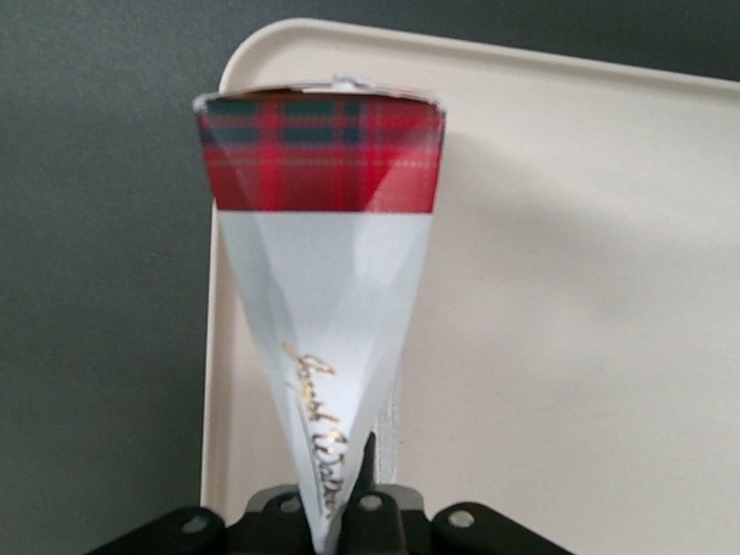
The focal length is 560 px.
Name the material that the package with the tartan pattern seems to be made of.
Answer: Thin cardboard
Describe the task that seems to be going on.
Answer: Picking up or placing a tapered package
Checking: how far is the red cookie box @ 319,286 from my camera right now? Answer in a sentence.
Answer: The camera is separated from the red cookie box @ 319,286 by 11.0 centimetres.
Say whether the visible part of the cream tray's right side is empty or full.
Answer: Empty
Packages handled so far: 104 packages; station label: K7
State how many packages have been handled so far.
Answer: 104 packages have been handled so far.
